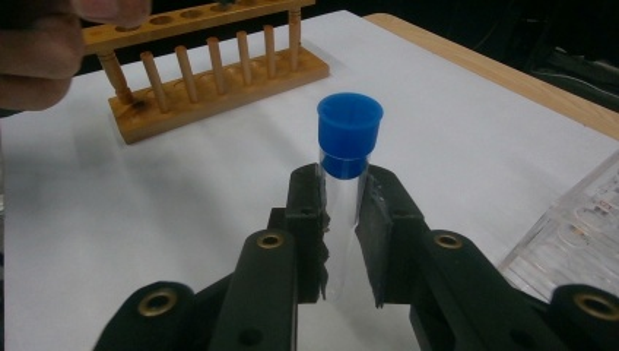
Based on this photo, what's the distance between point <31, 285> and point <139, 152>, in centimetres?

The distance is about 13.1 centimetres.

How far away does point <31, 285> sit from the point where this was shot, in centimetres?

Estimated at 20.7 centimetres.

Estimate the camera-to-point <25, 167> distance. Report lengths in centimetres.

The depth is 28.3 centimetres.

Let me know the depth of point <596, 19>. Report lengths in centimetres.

Around 160.9 centimetres.

